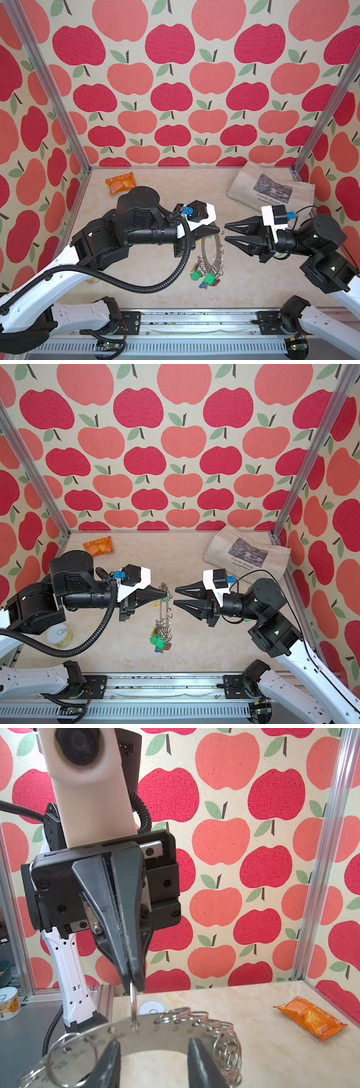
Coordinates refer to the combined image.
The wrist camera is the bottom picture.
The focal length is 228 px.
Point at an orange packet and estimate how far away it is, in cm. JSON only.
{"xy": [310, 1018], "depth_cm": 62.3}
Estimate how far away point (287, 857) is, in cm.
76.5
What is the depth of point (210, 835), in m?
0.71
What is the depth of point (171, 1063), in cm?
55.6
